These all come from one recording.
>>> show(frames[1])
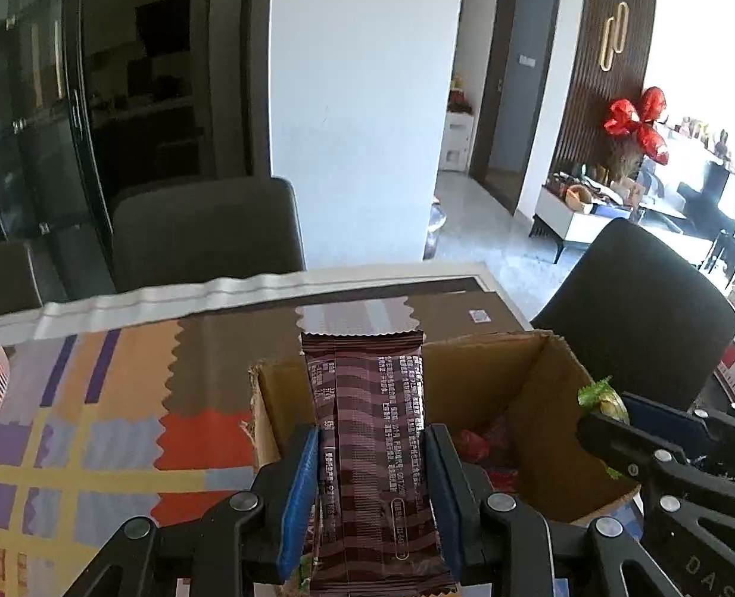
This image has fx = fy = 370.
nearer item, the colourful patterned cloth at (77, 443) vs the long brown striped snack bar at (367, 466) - The long brown striped snack bar.
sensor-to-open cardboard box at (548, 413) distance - 0.275m.
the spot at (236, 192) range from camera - 0.614m.
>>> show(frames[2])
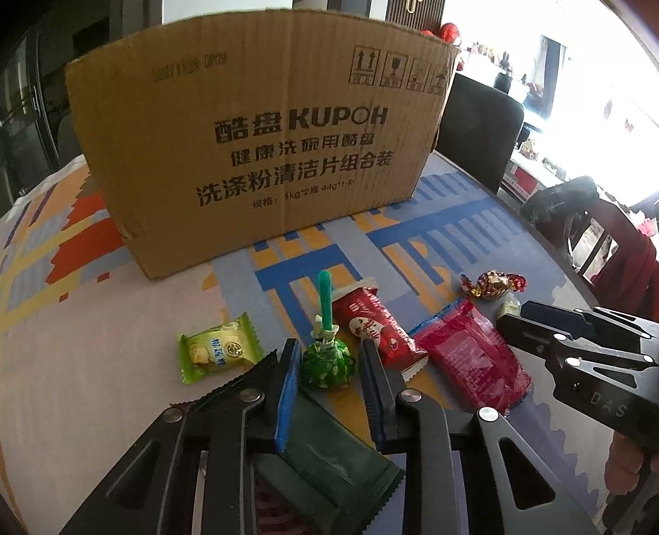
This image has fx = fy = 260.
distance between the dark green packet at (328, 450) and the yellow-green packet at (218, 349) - 0.071m.
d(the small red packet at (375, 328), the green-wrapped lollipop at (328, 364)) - 0.033m.
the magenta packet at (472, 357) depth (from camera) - 0.121m.
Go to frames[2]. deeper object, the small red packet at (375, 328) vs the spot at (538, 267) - The spot at (538, 267).
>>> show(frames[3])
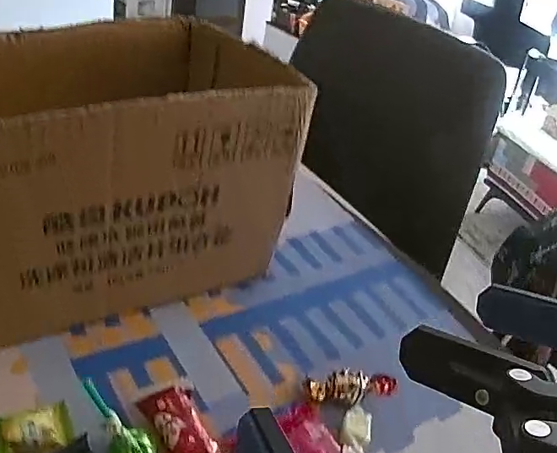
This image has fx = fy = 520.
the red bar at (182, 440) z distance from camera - 0.240m.
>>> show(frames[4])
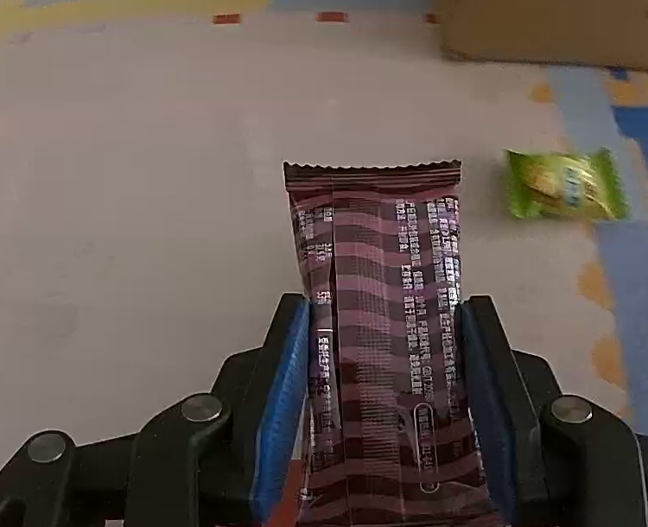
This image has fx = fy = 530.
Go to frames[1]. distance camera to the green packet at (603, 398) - 0.135m.
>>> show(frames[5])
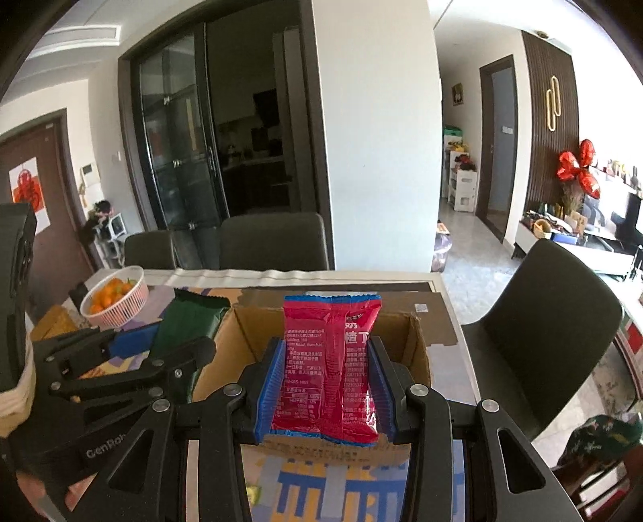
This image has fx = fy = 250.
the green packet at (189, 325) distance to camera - 0.145m.
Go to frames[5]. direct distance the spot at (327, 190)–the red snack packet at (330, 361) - 1.261m.
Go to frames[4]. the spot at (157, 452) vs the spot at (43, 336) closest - The spot at (157, 452).
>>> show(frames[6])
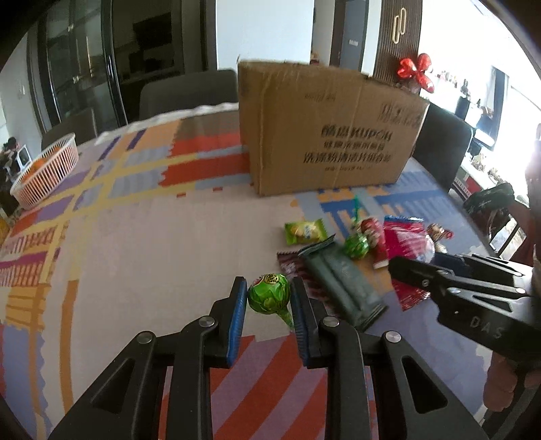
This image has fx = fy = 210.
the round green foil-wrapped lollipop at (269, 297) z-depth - 0.108m.
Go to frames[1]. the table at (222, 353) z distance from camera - 0.430m.
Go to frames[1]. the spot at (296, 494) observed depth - 0.077m.
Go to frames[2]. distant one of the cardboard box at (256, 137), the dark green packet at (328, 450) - The cardboard box.
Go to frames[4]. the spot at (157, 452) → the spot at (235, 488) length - 0.012m.
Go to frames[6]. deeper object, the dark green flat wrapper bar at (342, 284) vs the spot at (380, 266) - The spot at (380, 266).
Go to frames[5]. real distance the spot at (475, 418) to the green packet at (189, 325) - 0.164m.
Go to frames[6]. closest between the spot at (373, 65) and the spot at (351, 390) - The spot at (351, 390).
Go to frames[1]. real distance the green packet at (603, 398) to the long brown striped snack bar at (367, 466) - 0.111m.
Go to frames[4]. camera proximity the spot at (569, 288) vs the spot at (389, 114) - The spot at (569, 288).
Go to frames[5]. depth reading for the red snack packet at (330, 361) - 0.114m.
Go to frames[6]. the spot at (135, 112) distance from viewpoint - 2.409m.
